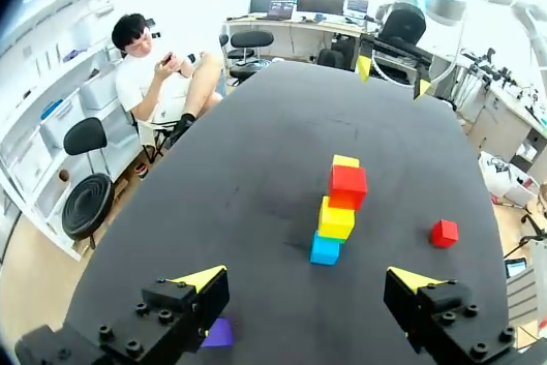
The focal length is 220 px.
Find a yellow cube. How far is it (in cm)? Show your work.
Location: (335, 222)
Edge pixels: (320, 215), (353, 221)
Size in pixels = √((353 − 320)² + (221 − 215)²) = 34 px
Real size ≈ 3.2 cm
Distance = focal length × real size / size in pixels = 220 × 3.2 / 34 = 20.7 cm
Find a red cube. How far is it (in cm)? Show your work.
Location: (347, 185)
Edge pixels: (345, 208), (350, 167)
Size in pixels = √((350 − 345)² + (208 − 167)²) = 41 px
Real size ≈ 3.8 cm
Distance = focal length × real size / size in pixels = 220 × 3.8 / 41 = 20.4 cm
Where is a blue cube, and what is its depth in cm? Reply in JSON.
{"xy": [324, 247], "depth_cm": 24.1}
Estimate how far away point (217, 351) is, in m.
0.178
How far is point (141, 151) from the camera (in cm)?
131.1
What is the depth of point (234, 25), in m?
2.138
